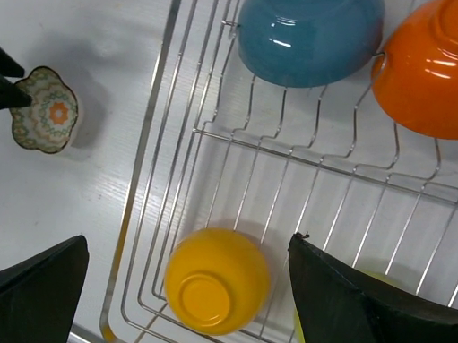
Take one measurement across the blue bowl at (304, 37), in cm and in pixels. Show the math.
True size ≈ 10.6 cm
Edges: (238, 38), (381, 38)
Apparent size = 381 - 238 = 143 px
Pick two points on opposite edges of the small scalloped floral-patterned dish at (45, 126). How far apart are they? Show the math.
True size ≈ 9.4 cm
Edges: (36, 149), (55, 72)
Apparent size = √((55 - 36)² + (149 - 72)²) = 79 px
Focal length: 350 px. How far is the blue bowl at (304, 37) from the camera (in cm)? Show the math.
Depth = focal length × true size / apparent size = 350 × 10.6 / 143 = 25.9 cm
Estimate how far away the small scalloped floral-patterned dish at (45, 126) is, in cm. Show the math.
Depth = focal length × true size / apparent size = 350 × 9.4 / 79 = 41.6 cm
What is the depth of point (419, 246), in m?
0.335
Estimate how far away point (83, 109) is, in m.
0.430
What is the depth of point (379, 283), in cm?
9.5
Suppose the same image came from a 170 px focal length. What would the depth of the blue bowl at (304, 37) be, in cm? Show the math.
Depth = focal length × true size / apparent size = 170 × 10.6 / 143 = 12.6 cm
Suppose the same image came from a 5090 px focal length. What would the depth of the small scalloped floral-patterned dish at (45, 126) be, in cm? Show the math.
Depth = focal length × true size / apparent size = 5090 × 9.4 / 79 = 605.6 cm
